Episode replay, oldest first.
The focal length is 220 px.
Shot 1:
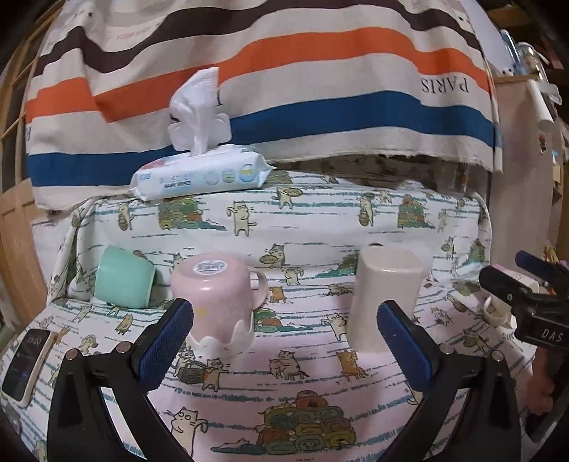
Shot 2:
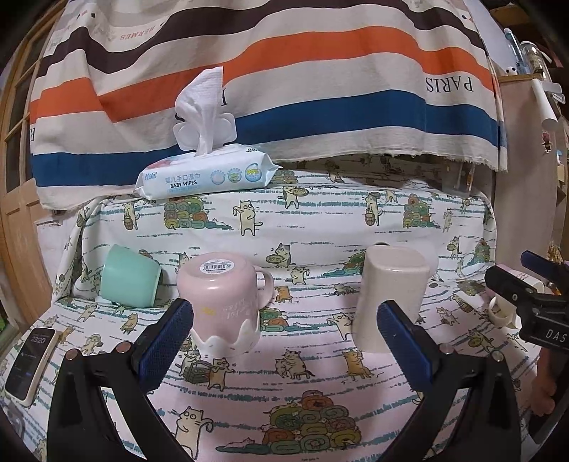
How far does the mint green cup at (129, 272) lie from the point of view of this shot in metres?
Maybe 0.261 m.
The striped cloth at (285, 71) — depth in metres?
0.295 m.
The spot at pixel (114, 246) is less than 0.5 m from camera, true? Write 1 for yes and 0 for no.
1
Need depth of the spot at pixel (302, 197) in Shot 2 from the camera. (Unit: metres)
Estimated at 0.318 m.
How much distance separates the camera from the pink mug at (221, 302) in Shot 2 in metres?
The pink mug at (221, 302) in Shot 2 sits about 0.180 m away.
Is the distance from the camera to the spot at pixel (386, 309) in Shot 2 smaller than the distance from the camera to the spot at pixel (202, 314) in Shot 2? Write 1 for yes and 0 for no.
1
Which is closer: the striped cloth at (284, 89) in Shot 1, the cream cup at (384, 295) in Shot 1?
That would be the cream cup.
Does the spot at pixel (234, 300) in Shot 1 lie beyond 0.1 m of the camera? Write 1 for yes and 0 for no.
1
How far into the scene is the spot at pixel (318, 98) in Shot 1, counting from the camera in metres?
The camera is 0.316 m from the spot at pixel (318, 98) in Shot 1.
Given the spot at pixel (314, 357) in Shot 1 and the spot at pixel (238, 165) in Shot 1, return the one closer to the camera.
The spot at pixel (314, 357) in Shot 1 is closer to the camera.
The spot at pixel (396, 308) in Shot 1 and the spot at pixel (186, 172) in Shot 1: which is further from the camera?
The more distant is the spot at pixel (186, 172) in Shot 1.
